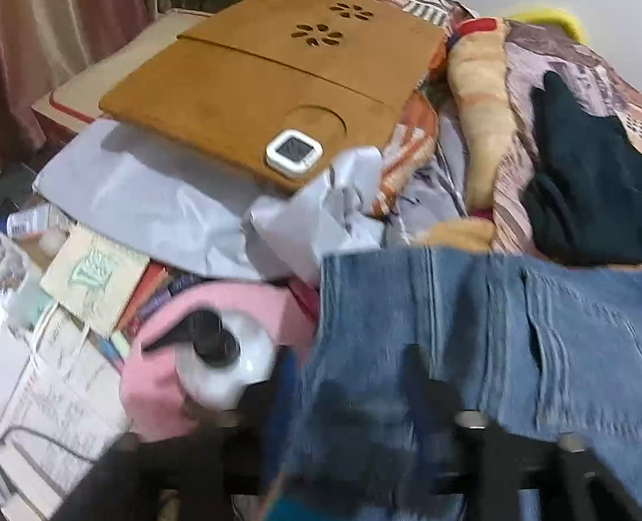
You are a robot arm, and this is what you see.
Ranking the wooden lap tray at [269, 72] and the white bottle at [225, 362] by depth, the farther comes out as the wooden lap tray.
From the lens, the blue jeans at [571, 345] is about 16.4 centimeters away.
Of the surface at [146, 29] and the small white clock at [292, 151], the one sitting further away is the surface at [146, 29].
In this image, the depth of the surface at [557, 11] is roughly 83.5 centimeters.
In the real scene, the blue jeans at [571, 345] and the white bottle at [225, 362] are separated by 21.0 centimeters, point to point.
